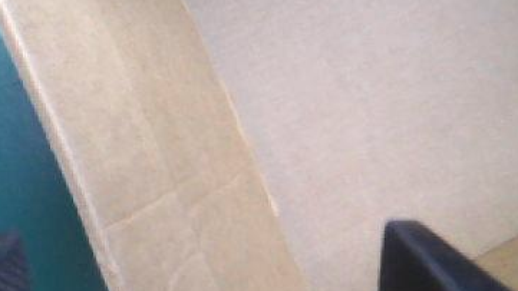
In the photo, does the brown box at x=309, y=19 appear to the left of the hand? No
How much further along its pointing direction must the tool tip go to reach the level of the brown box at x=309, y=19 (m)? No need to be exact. 0.20 metres
